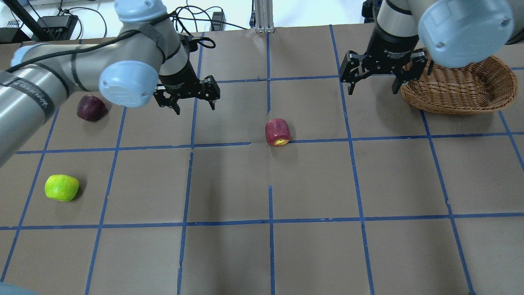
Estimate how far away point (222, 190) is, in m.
0.829
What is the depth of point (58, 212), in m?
0.831
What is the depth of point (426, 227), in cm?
76.0
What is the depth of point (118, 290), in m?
0.735
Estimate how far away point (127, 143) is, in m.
0.909
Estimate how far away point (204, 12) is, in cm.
121.1
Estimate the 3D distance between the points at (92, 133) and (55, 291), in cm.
46.3
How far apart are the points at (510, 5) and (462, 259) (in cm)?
65.7
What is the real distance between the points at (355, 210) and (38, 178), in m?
0.948
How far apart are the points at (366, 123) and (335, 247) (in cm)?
39.1
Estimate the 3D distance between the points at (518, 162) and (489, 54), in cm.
71.4
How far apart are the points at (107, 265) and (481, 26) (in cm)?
90.4
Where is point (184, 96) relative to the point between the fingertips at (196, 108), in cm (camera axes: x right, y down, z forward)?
-1.1, -2.1, -6.6
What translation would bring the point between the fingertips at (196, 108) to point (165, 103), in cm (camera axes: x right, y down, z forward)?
-6.5, -0.7, -4.1
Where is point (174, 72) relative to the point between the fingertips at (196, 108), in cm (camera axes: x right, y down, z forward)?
-0.4, -5.0, -17.1
